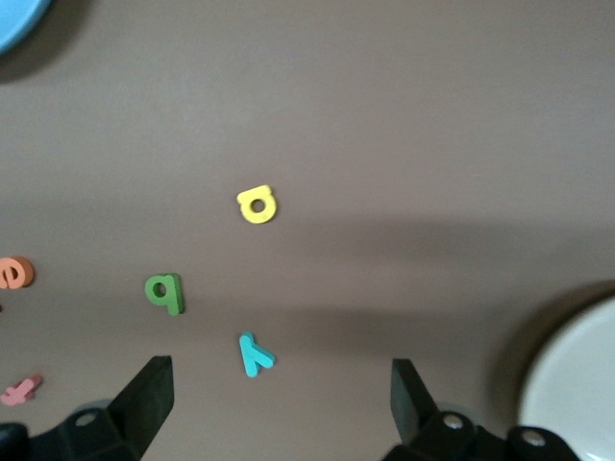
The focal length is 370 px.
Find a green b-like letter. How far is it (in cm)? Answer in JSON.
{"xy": [163, 287], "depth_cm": 28.9}
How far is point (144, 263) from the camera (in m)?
0.286
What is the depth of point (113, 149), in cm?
27.2
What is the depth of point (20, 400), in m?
0.298
